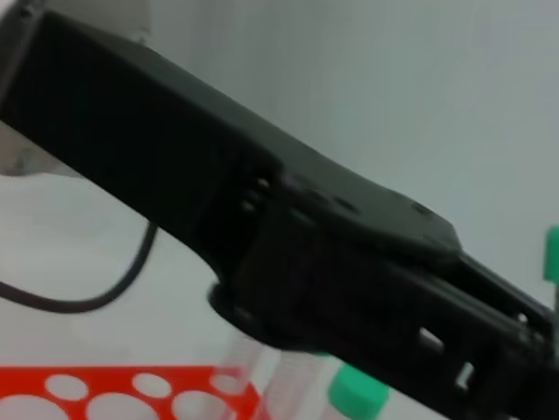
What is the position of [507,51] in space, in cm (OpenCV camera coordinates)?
(15.0, -10.5, 58.2)

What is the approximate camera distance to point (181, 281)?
57.5 centimetres

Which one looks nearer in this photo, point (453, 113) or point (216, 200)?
point (216, 200)

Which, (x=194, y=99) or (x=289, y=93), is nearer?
(x=194, y=99)

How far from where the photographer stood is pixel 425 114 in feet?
2.127

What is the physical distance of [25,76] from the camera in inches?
6.99

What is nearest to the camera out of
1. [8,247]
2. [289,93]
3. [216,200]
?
[216,200]

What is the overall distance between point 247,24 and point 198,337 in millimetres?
434

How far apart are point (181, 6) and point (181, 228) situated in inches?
34.63

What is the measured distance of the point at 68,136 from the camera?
0.176m

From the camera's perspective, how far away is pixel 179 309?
21.58 inches

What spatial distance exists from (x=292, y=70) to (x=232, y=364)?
44.4cm

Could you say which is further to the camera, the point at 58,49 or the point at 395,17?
the point at 395,17

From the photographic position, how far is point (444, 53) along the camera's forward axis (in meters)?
0.635

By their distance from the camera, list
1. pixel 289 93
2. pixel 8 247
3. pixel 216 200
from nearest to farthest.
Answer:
pixel 216 200 → pixel 8 247 → pixel 289 93

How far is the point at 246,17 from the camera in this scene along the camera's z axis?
88.2cm

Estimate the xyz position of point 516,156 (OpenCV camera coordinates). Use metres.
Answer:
(0.152, -0.035, 0.567)

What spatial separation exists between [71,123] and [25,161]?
1.20 inches

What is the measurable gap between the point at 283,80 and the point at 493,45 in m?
0.266

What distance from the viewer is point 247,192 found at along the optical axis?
16.3 cm

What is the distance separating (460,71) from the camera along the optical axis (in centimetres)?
61.9

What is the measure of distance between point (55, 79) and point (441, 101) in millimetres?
487

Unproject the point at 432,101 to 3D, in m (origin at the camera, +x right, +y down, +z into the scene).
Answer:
(0.110, -0.079, 0.641)
